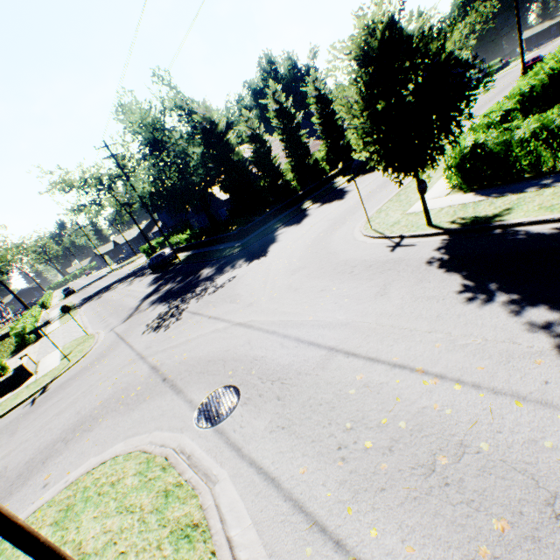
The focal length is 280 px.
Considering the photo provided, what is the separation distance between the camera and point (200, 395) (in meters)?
6.88

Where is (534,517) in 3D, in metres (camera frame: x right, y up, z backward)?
(2.46, -2.30, -2.71)

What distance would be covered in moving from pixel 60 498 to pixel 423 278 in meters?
9.38

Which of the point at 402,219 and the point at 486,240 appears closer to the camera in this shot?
the point at 486,240

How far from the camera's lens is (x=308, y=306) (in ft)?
27.5

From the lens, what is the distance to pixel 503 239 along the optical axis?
23.0ft

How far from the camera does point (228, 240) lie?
25.2m

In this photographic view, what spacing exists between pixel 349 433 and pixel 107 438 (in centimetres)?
627

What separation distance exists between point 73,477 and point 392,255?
33.2ft

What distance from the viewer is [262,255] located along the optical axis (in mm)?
15906

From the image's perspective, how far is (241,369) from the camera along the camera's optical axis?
7.04m

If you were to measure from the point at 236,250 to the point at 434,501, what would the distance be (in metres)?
18.3

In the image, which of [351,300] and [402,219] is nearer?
[351,300]

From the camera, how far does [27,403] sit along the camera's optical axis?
11969mm

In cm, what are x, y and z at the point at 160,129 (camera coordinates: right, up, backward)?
(-1020, 1290, -2392)

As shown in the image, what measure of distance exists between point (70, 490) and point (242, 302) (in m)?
6.92

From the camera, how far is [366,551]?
9.93 feet

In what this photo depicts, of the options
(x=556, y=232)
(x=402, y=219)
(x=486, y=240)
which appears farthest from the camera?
(x=402, y=219)

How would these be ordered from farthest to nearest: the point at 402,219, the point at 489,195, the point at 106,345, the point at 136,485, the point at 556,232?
the point at 106,345 > the point at 402,219 > the point at 489,195 > the point at 556,232 > the point at 136,485

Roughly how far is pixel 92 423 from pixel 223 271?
1009cm

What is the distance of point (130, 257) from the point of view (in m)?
73.8

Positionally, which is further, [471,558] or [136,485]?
[136,485]

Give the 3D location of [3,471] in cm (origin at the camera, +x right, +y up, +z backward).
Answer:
(-786, -543, -795)
